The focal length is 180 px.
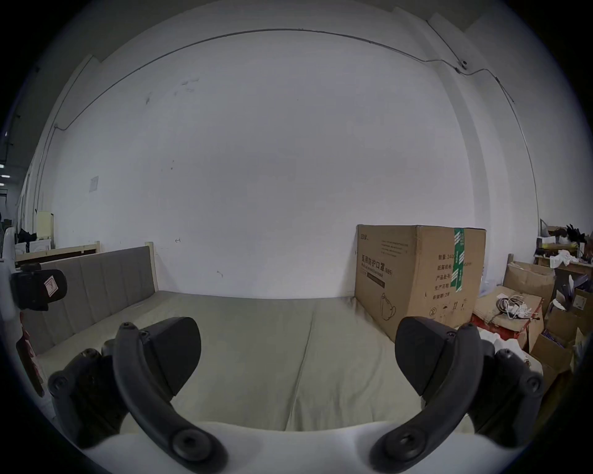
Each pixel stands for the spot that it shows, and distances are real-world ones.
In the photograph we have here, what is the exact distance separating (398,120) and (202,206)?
1.659 m

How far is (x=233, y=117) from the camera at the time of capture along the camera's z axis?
41.00 inches

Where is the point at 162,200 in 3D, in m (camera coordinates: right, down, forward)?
(-1.000, -0.276, 1.048)

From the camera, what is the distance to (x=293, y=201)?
110.2 cm

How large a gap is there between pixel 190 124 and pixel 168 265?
3.616 feet

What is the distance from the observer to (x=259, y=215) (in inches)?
43.20

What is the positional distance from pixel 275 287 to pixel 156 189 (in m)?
1.177

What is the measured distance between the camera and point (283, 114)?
3.471ft

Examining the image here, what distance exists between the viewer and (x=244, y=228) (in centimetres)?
109.7

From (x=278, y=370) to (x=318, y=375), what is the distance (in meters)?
0.131

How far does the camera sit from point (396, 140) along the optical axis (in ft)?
3.572

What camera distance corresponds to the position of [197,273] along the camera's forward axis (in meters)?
1.095

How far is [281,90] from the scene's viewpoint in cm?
104.2

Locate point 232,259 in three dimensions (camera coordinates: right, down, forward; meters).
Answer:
(-0.424, 0.150, 1.103)

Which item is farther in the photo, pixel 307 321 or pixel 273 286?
pixel 273 286

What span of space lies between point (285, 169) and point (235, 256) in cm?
65.3

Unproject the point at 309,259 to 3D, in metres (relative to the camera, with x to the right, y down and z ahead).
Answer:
(0.088, 0.145, 1.129)

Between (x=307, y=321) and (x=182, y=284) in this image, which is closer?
(x=307, y=321)

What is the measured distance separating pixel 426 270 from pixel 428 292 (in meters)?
0.095

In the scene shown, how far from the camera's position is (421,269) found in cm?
53.2
